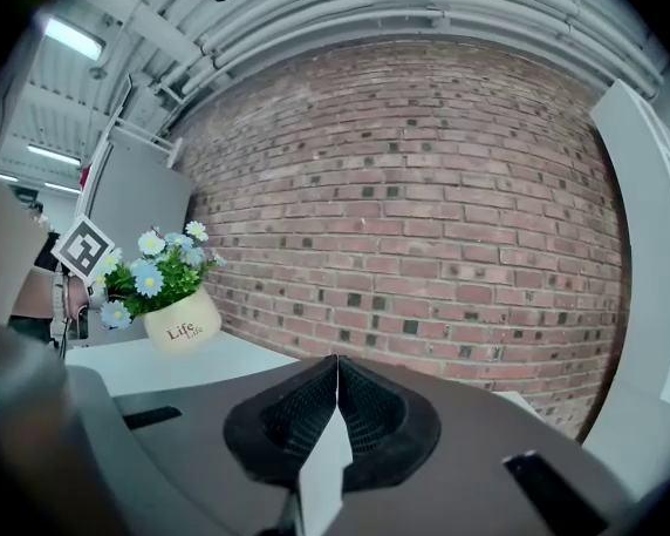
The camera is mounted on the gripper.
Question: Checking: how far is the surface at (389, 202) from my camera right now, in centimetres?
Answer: 52.5 cm

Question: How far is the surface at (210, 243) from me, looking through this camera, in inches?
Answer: 31.2 in

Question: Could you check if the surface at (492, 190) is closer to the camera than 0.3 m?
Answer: No

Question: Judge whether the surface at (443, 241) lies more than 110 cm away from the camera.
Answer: No

